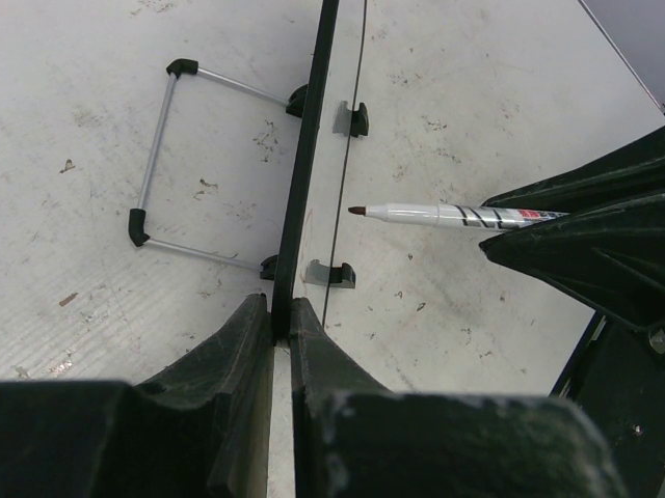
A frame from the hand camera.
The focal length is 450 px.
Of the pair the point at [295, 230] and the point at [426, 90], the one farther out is the point at [426, 90].
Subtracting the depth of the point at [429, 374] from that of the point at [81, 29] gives -7 centimetres.
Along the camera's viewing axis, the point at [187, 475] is 5 centimetres out.
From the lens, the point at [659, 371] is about 51 centimetres away.
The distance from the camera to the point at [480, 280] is 44 centimetres.
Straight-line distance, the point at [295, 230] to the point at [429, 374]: 29 centimetres.
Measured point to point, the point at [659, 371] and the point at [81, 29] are 65 centimetres apart.
